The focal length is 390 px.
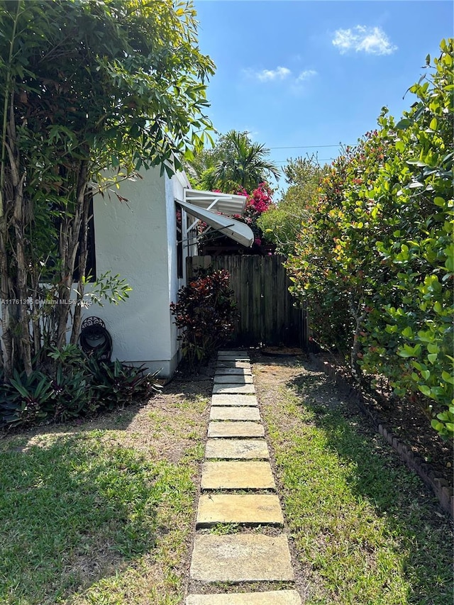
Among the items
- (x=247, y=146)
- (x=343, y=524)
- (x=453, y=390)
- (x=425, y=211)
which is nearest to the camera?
(x=453, y=390)

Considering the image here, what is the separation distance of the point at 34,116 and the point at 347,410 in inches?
203

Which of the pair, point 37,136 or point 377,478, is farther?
point 37,136

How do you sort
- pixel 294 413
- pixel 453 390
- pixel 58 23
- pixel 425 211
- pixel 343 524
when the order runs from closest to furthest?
1. pixel 453 390
2. pixel 343 524
3. pixel 425 211
4. pixel 58 23
5. pixel 294 413

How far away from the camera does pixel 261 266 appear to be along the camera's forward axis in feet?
30.3

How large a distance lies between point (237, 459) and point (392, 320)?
200 centimetres

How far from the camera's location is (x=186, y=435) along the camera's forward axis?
4250mm

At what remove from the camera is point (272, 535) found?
2.56 m

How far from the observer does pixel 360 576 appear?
86.7 inches

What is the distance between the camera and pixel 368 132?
18.5ft

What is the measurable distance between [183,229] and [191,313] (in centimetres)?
265

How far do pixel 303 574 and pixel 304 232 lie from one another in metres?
5.58

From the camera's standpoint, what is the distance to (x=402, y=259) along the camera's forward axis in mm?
2766

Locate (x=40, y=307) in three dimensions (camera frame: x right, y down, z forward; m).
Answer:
(-2.41, 0.06, 4.97)

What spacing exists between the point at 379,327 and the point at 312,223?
3036mm

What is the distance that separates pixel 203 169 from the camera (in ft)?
84.4

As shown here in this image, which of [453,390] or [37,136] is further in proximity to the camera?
[37,136]

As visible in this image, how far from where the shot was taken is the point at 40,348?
510 centimetres

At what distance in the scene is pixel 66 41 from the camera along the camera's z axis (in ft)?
13.3

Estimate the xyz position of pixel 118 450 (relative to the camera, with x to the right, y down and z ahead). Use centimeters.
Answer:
(-106, 145, 379)

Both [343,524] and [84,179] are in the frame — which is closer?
[343,524]

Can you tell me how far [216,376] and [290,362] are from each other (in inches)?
79.8

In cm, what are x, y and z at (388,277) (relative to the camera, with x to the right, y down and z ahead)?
(179, -28, 428)
